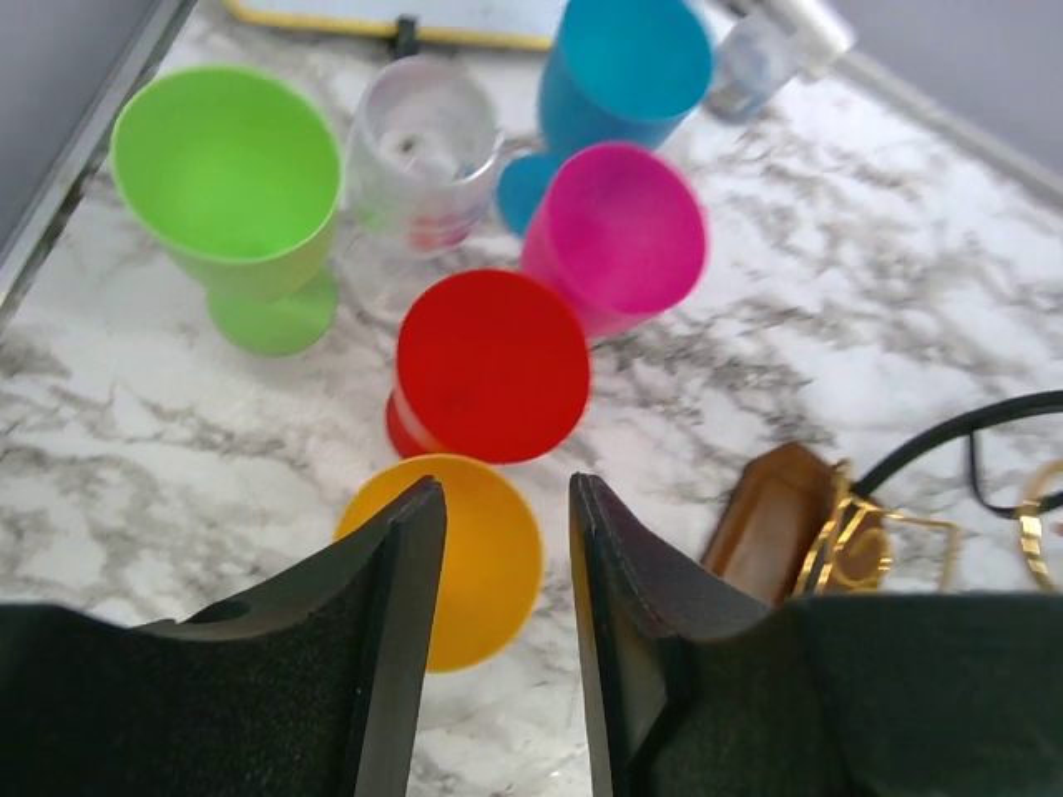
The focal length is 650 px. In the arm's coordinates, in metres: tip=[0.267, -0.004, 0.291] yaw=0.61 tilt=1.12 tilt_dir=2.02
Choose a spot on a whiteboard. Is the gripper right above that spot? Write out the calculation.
Whiteboard: pixel (529, 32)
Spot straight below the gripper: (391, 528)
Offset right in the picture ≈ 0.076 m
Offset up in the picture ≈ 0.343 m
Picture right, in the arm's axes = (cos(yaw), sin(yaw)) = (cos(0.61), sin(0.61)) = (0.820, 0.573)
Picture up, in the arm's axes = (-sin(yaw), cos(yaw)) = (-0.573, 0.820)
Move = offset right × picture right + offset up × picture up = 0.076 × (0.820, 0.573) + 0.343 × (-0.573, 0.820) = (-0.134, 0.325) m
New position = tip + move = (0.267, -0.004) + (-0.134, 0.325) = (0.133, 0.321) m
Length of the move = √((-0.134)² + 0.325²) = 0.352 m
Lined up (within 0.02 m)? 0.352 ≥ 0.02, so no
